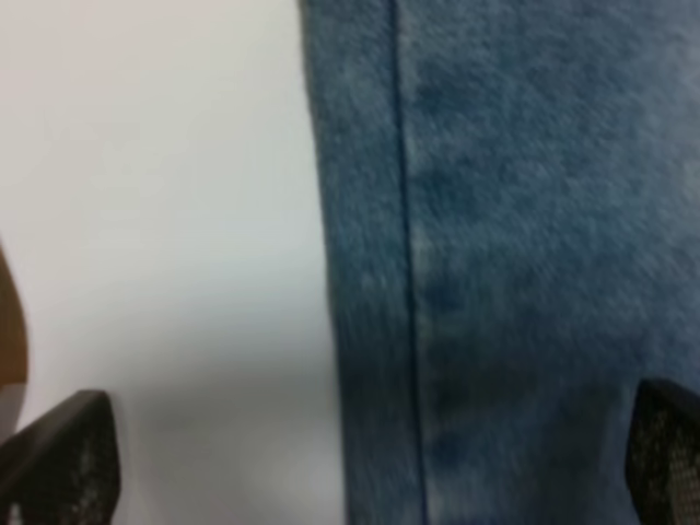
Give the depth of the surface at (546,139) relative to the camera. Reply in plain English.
Looks like 11.6 centimeters.

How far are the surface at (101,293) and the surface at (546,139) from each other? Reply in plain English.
Around 8.3 centimeters, point to point.

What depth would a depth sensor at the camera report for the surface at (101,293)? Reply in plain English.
It's 12.0 centimeters away.

